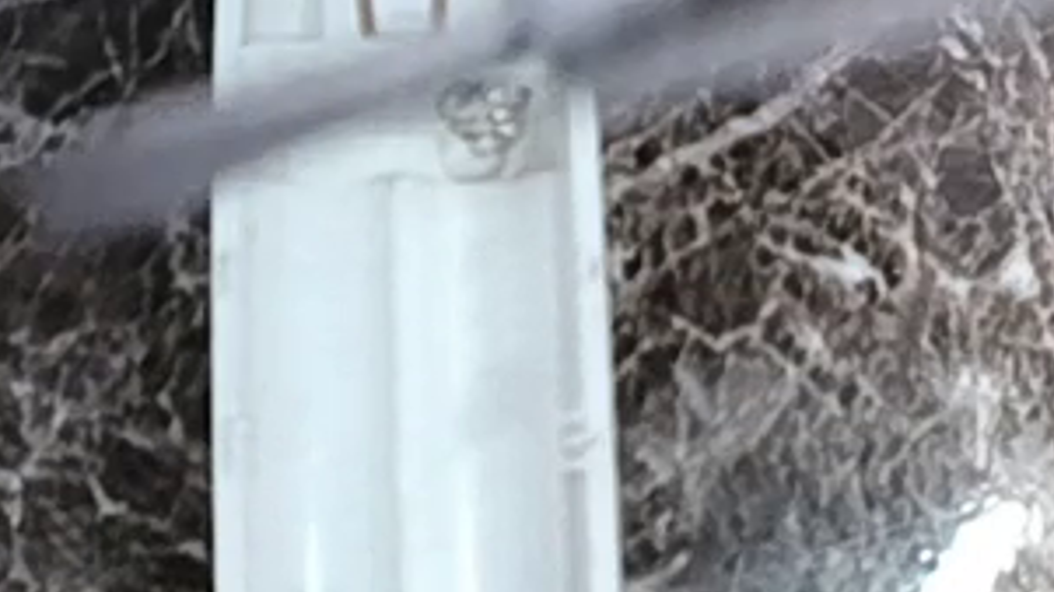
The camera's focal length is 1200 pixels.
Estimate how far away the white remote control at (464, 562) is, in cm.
9.0
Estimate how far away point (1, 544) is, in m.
0.101
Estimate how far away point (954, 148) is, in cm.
12.0
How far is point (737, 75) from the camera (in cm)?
11.9
